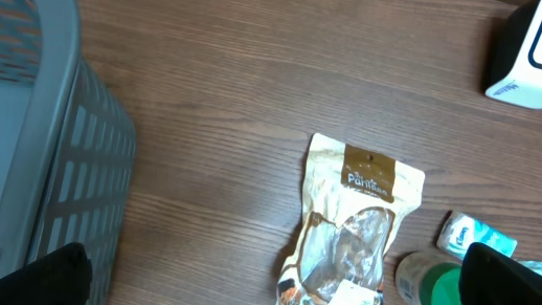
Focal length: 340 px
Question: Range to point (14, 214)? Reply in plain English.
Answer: Relative to the camera, point (14, 214) sits at a depth of 148mm.

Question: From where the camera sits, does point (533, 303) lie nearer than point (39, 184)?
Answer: yes

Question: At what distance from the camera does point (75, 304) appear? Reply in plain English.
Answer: From the viewpoint of this photo, point (75, 304) is 86mm away.

